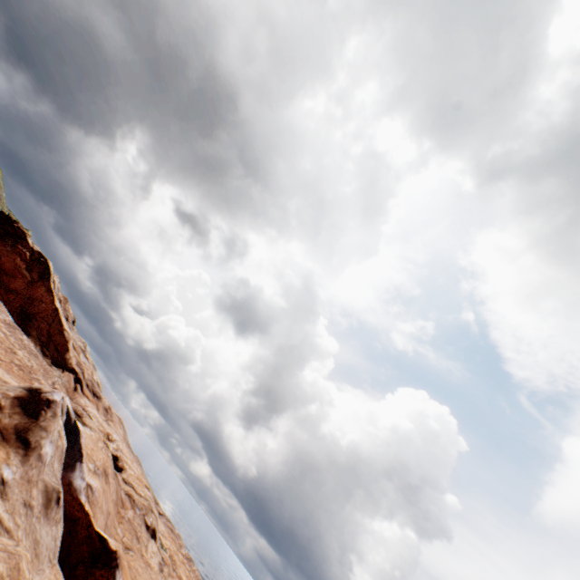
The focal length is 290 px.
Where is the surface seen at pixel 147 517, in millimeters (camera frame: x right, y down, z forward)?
(-16196, 25862, 32906)

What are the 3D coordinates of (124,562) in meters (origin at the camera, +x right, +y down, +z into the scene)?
(-12.59, 20.73, 22.08)

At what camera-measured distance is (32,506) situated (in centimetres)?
1585

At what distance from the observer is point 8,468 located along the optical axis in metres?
15.1

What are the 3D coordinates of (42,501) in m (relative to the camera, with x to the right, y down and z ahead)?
(-14.37, 12.27, 16.81)

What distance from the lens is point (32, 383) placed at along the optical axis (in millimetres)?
24281

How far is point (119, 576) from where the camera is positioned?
2047 centimetres

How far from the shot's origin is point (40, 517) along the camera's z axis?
16.2 m

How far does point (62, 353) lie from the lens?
1722 inches

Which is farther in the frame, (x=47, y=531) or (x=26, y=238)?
(x=26, y=238)

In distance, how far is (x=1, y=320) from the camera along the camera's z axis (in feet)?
89.2

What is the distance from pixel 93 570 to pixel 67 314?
166ft

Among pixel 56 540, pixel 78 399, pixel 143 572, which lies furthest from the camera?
pixel 78 399

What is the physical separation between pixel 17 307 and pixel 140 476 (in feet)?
91.5

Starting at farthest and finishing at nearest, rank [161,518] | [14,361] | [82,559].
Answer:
[161,518] > [14,361] > [82,559]

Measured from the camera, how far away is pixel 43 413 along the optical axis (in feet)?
61.4

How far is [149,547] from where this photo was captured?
102 feet

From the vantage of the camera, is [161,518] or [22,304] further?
[161,518]

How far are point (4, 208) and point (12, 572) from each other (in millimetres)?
52315

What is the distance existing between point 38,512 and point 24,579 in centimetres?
620

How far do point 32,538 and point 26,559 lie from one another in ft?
13.8

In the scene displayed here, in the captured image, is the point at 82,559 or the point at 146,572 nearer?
the point at 82,559

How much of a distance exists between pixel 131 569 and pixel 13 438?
17.6 meters
